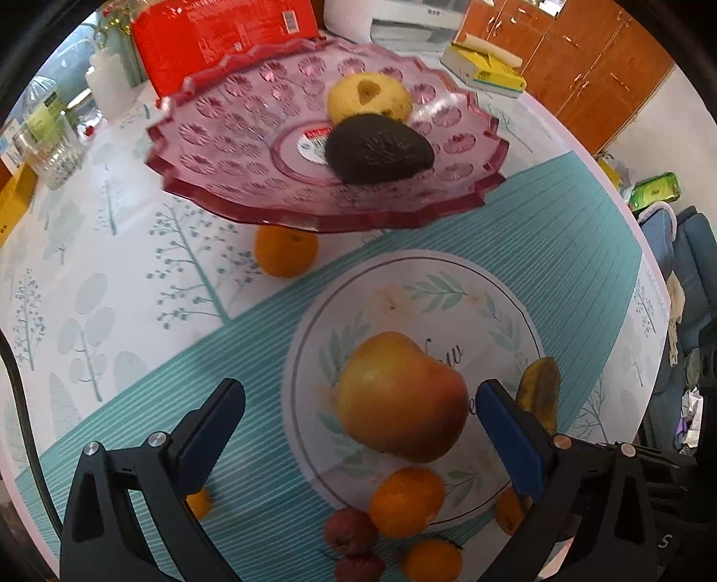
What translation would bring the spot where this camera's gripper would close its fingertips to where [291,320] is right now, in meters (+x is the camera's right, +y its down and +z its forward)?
(-0.041, -0.024, 0.040)

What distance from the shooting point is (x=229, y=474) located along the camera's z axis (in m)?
0.134

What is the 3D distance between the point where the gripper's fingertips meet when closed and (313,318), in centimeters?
5.7

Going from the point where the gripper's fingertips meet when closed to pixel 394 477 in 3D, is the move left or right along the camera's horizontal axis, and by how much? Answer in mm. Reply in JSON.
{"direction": "right", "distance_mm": 21}

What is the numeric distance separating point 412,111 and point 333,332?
8.83 inches

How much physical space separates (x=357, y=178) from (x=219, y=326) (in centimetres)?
14.0

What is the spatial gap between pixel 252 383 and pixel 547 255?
0.281 metres

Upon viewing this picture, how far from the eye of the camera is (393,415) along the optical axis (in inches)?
4.24

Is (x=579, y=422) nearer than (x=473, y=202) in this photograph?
No

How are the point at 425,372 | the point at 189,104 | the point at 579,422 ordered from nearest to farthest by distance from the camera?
the point at 425,372, the point at 189,104, the point at 579,422

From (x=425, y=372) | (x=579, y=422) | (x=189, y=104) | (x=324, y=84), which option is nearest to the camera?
(x=425, y=372)

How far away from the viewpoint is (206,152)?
16.1cm

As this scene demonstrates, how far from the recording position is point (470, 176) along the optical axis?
155 mm

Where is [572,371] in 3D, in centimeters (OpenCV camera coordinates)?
(19.8, 6.2, 19.1)

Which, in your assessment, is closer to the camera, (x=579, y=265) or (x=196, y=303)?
(x=196, y=303)

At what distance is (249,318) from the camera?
0.167m

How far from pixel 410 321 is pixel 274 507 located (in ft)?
0.501

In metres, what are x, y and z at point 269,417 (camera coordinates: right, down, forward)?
(-0.053, 0.068, 0.150)

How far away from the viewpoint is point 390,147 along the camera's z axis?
0.520 feet

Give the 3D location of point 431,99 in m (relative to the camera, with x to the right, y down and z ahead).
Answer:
(0.073, -0.201, 0.210)

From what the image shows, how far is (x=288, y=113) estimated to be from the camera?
0.223 m

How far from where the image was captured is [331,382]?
0.163 m

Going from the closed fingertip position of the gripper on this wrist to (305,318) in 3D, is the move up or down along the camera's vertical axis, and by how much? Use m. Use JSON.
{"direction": "up", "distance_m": 0.025}

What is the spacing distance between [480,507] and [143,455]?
20.7cm

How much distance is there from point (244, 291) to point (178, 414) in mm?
95

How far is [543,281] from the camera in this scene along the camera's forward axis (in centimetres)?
21.4

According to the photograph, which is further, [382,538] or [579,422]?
[579,422]
